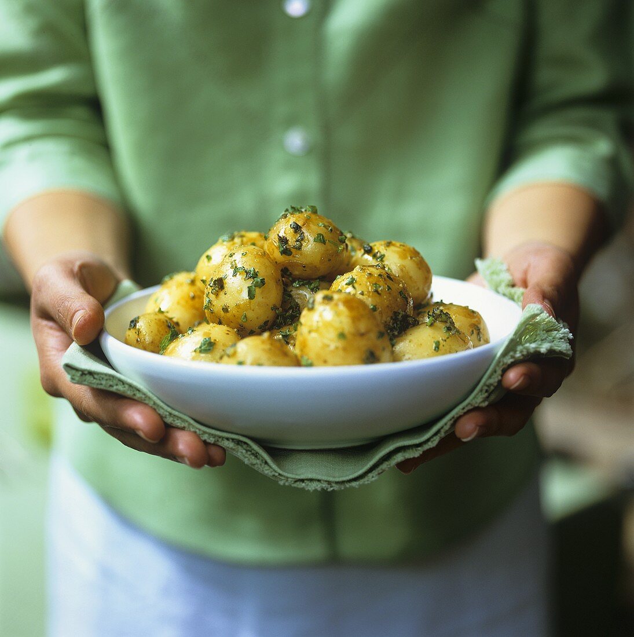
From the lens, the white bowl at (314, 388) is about 524 millimeters away.
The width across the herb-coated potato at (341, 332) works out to 52 millimeters.
